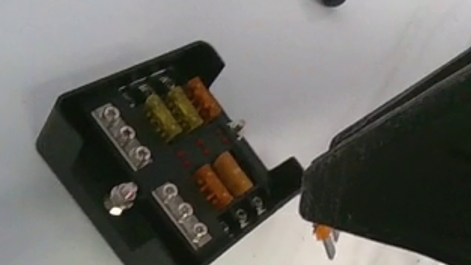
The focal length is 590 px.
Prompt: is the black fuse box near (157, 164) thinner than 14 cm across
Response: Yes

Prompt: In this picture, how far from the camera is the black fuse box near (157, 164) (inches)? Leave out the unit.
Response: 9.7

